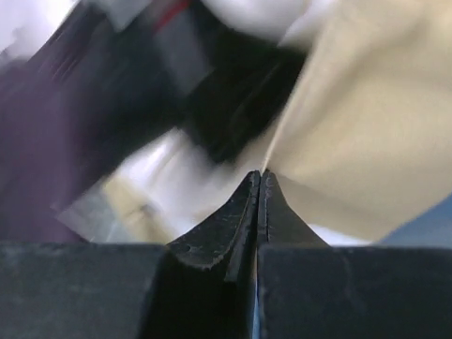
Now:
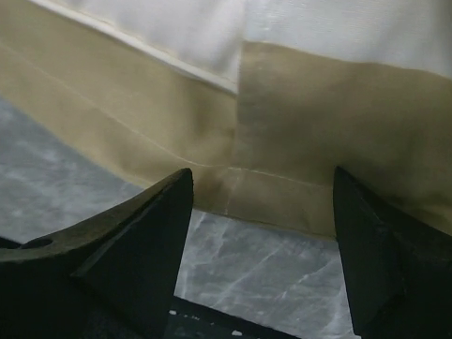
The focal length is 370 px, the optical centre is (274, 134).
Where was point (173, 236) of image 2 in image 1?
on the gripper
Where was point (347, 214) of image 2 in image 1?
on the gripper
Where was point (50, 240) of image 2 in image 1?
on the gripper
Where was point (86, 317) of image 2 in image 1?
on the gripper
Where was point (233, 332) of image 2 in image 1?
out of view
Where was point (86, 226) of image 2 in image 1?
on the gripper
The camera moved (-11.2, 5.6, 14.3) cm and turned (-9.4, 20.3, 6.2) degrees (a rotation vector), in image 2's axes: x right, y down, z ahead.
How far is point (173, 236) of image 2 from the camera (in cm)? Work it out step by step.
In image 1: it moves with the camera, so can't triangulate
Depth ≈ 12.2 cm
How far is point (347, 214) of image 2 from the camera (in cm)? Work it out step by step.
In image 1: it moves with the camera, so can't triangulate
Depth ≈ 12.1 cm
